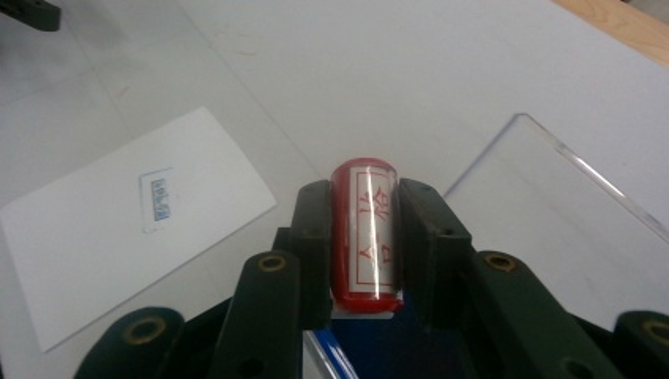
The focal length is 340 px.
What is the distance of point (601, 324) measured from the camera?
190 mm

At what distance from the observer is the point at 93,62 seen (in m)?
0.285

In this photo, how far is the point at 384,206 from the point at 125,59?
0.967ft

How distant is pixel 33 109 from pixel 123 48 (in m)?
0.085

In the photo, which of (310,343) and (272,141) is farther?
(272,141)

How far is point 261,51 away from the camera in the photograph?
0.294m

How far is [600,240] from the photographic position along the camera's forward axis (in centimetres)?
21.4

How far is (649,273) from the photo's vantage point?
20.4 cm

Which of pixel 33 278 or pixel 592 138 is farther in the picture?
pixel 592 138

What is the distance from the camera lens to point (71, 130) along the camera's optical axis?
249 mm

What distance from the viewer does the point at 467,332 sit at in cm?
7.1

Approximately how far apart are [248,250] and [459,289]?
6.11 inches

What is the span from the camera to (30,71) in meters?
0.278

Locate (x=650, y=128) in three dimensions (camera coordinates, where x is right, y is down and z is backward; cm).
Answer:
(24.2, -4.6, -26.0)

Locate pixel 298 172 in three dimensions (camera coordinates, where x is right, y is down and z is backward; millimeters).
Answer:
(-24, -11, -235)

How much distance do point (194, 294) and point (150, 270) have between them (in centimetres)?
3.1

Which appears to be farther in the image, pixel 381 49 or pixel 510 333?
pixel 381 49

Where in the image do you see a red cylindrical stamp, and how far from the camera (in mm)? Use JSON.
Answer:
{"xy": [363, 237], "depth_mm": 88}

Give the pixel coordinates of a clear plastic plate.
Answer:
(543, 213)
